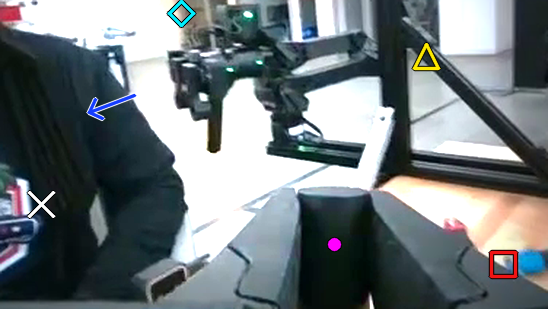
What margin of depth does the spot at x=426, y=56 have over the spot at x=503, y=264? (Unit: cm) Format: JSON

{"answer_cm": 19.0}

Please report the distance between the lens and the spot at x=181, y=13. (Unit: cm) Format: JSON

{"answer_cm": 516.1}

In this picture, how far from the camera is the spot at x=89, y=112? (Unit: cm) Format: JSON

{"answer_cm": 63.0}

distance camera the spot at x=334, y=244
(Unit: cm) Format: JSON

{"answer_cm": 9.5}

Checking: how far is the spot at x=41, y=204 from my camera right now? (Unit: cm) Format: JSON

{"answer_cm": 58.9}

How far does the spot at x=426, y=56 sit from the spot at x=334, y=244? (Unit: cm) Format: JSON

{"answer_cm": 63.1}

